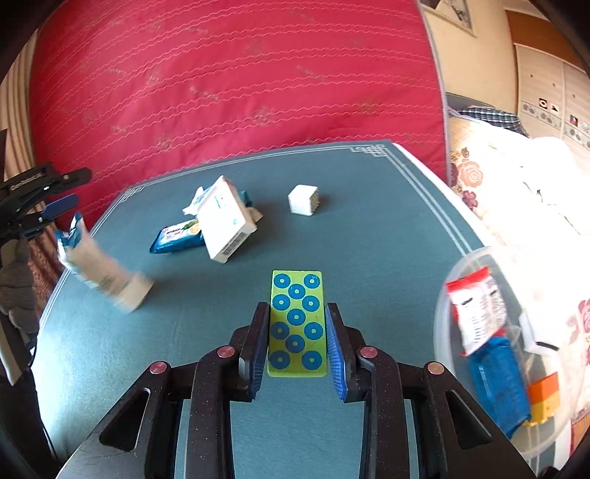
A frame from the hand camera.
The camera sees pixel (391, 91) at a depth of 0.534 m.
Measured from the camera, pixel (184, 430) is 0.127 m away.
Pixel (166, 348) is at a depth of 0.191 m.
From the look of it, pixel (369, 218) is 0.294 m from the camera.
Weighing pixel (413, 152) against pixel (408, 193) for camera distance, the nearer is pixel (408, 193).
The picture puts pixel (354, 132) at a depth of 0.598 m.
